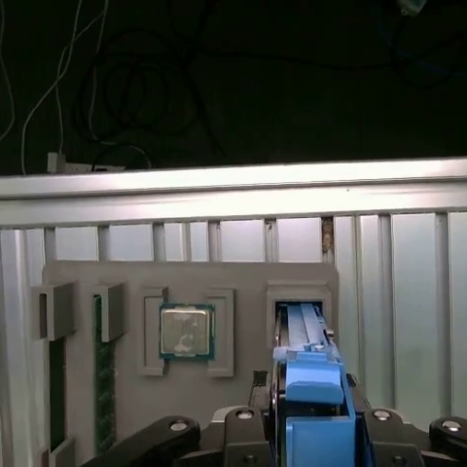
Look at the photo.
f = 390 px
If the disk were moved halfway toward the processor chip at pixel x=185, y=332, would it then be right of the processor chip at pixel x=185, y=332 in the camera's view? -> Yes.
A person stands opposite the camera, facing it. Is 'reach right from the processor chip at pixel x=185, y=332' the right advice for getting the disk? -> No.
